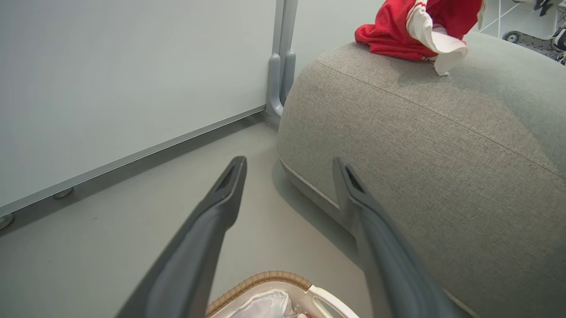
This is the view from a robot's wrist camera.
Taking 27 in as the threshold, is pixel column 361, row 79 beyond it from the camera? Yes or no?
No
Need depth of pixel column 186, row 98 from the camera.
It's 0.496 m away.
